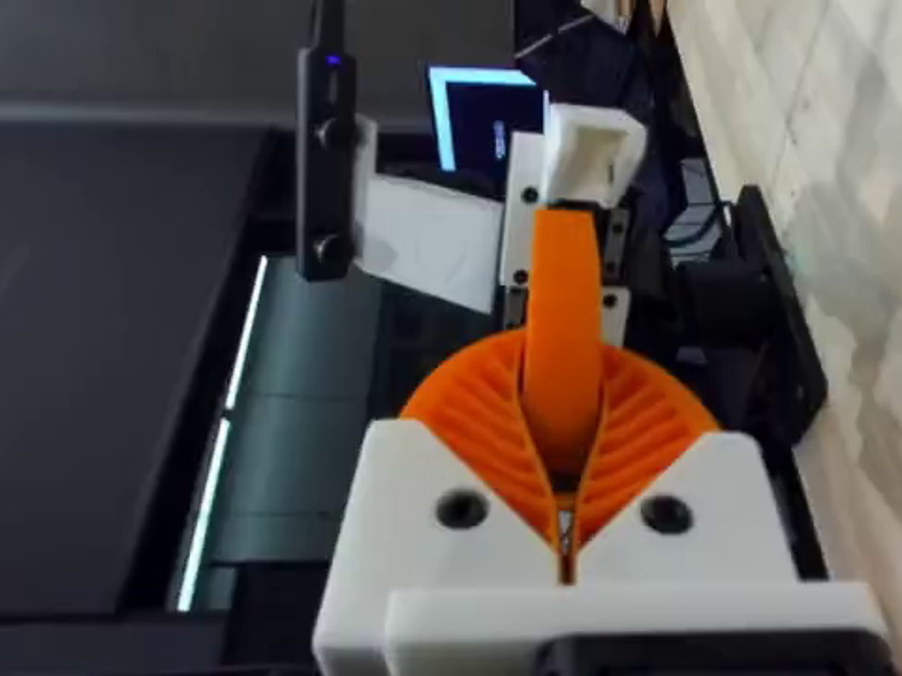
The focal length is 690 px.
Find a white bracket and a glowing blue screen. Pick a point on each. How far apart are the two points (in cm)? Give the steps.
White bracket: pixel (581, 153), depth ≈ 27.4 cm
Glowing blue screen: pixel (489, 113), depth ≈ 197.4 cm
Difference in the image plane ≈ 57.4 cm
Depth difference = 197.4 - 27.4 = 170.0 cm
Distance = √(difference in the image plane² + depth difference²) = √(57.4² + 170.0²) = 179.4 cm
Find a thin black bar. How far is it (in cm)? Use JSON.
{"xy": [326, 153], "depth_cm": 36.3}
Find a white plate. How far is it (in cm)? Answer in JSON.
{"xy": [427, 239], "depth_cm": 36.8}
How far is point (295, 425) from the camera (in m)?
3.144
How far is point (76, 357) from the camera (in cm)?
249.9
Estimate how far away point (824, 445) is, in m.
0.416
